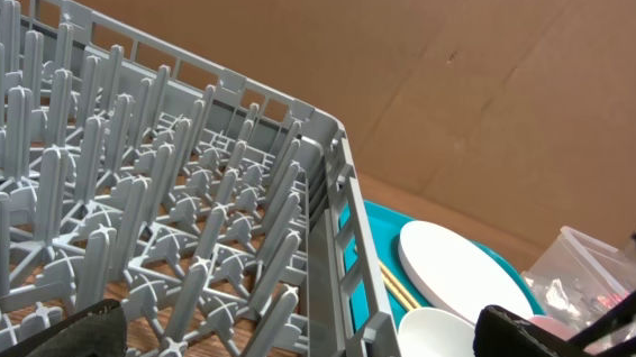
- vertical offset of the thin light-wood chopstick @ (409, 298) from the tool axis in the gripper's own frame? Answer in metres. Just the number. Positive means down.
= 0.201
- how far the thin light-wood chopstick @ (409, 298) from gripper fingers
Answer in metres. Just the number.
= 0.323
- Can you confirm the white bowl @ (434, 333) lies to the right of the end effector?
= yes
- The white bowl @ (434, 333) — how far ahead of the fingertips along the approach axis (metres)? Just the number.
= 0.166
